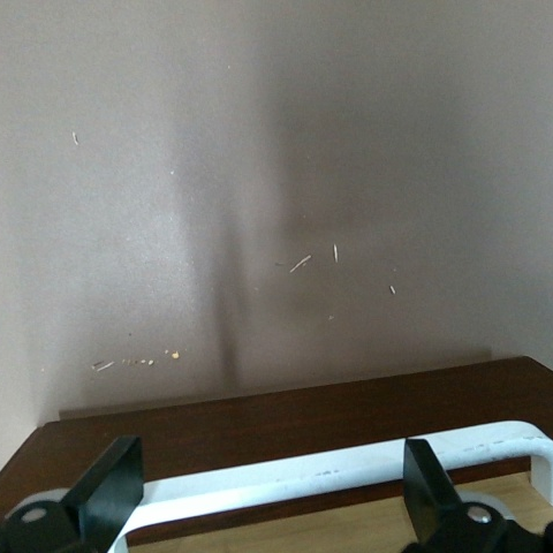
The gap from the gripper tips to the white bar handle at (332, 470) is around 2.3 cm.
